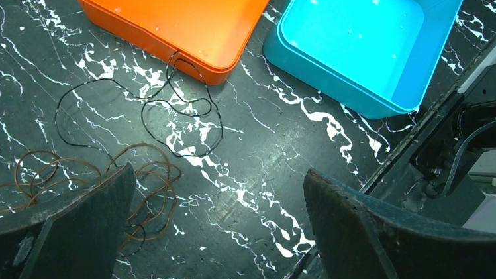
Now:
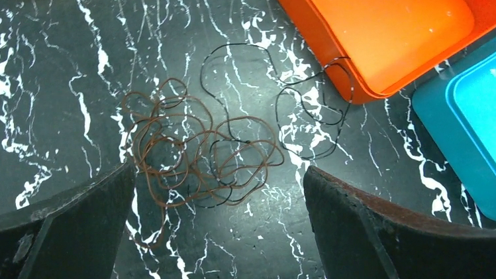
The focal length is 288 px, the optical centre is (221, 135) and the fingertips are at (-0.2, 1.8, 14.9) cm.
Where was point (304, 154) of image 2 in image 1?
[200, 151]
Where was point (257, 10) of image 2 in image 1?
[84, 44]
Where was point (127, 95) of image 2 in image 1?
out of view
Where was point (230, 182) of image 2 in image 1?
[147, 215]
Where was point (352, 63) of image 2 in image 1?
[187, 54]
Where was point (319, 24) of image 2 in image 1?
[142, 33]
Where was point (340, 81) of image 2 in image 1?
[192, 72]
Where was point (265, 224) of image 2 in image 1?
[200, 233]
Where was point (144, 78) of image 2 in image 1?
[5, 165]
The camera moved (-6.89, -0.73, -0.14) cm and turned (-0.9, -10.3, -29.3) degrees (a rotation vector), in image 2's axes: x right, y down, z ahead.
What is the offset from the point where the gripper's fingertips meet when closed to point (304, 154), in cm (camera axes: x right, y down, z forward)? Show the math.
In image 1: (200, 151)
Lens distortion: small
With the camera's turn undone = (200, 151) rotated by (0.9, 10.3, 29.3) degrees = (246, 147)
Shift in x = 246 − 304 = -58 px
Pixels from centre = 246 − 221 = 25 px
Depth = (focal length × move right − pixels from centre × move ahead) ÷ shift = (288 × (-6.89) − 25 × (-0.14)) ÷ (-58) = (-1984.32 − (-3.5)) ÷ (-58) = -1980.82 ÷ (-58) = 34.2 cm
Right of the camera ≈ 10.0 cm
Down from the camera ≈ 2.2 cm
Offset = (right, down, depth) − fingertips = (10.0, 2.2, 34.2) − (-0.2, 1.8, 14.9) = (10.2, 0.4, 19.3) cm
Between the fingers? no
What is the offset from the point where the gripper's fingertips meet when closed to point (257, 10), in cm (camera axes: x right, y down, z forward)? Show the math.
In image 1: (84, 44)
Lens distortion: small
With the camera's turn undone = (84, 44) rotated by (0.9, 10.3, 29.3) degrees = (199, 3)
Shift in x = 199 − 257 = -58 px
Pixels from centre = 199 − 221 = -22 px
Depth = (focal length × move right − pixels from centre × move ahead) ÷ shift = (288 × (-6.89) − (-22) × (-0.14)) ÷ (-58) = (-1984.32 − 3.08) ÷ (-58) = -1987.4 ÷ (-58) = 34.3 cm
Right of the camera ≈ 4.4 cm
Down from the camera ≈ -15.1 cm
Offset = (right, down, depth) − fingertips = (4.4, -15.1, 34.3) − (-0.2, 1.8, 14.9) = (4.6, -16.9, 19.4) cm
Between the fingers? no
